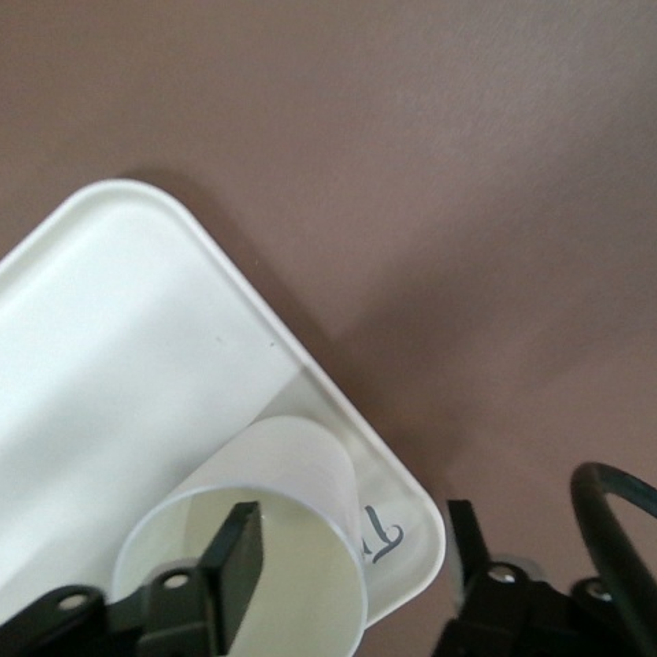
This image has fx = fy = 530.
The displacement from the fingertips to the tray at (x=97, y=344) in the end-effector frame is 0.112 meters left, 0.046 meters up and 0.068 meters forward.
